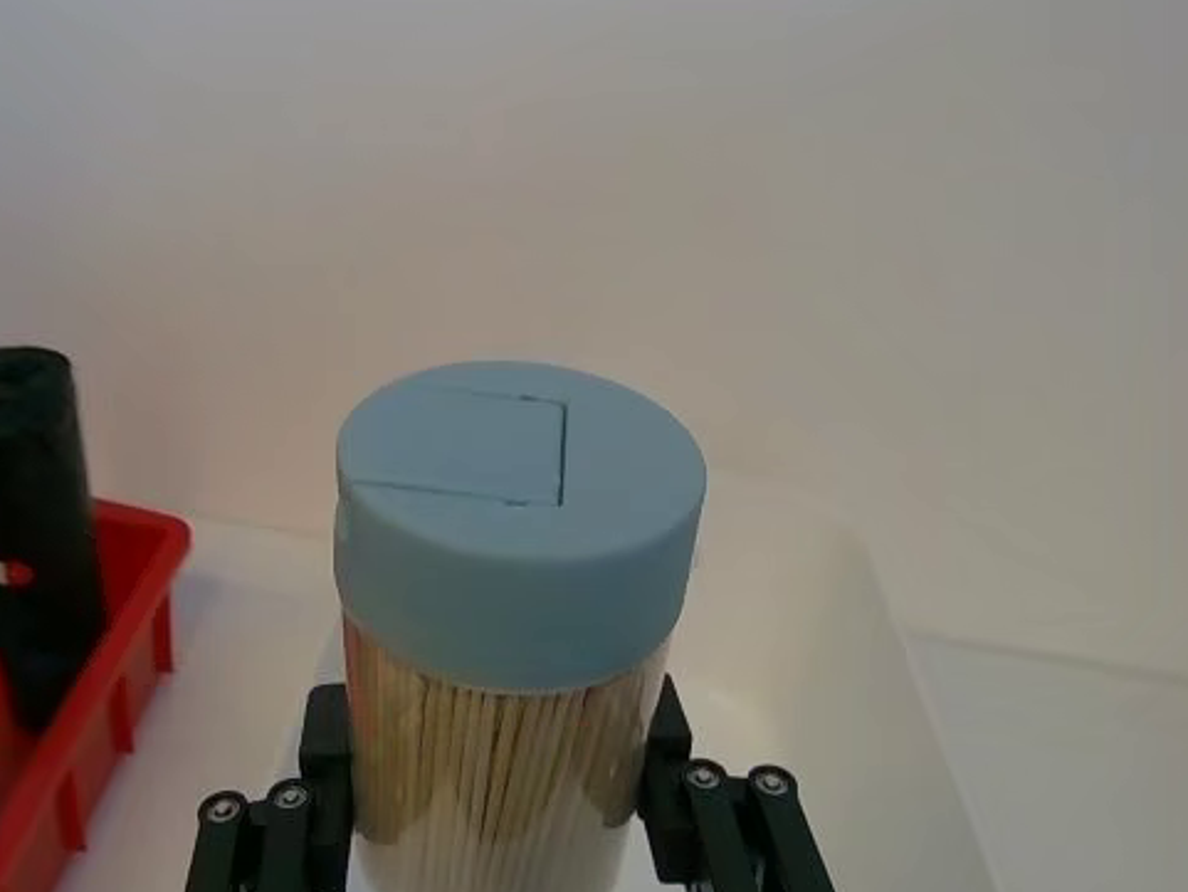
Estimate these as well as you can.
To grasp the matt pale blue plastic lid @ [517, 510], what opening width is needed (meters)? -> About 0.042 m.
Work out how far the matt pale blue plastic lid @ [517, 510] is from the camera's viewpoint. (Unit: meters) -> About 0.110 m.
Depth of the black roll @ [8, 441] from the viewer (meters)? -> About 0.321 m.
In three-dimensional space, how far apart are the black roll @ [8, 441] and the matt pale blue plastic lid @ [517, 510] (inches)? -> About 10.4 in.
